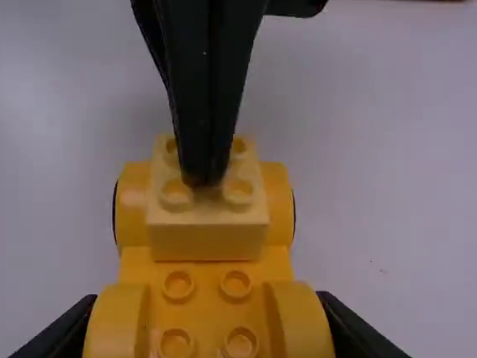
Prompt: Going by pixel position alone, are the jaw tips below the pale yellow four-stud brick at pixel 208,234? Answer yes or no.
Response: Yes

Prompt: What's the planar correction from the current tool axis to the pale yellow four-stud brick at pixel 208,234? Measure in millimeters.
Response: 1 millimeter left, 23 millimeters up

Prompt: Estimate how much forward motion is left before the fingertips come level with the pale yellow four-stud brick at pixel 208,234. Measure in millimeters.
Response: 5 millimeters

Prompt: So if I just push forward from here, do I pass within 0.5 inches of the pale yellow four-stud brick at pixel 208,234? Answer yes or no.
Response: No

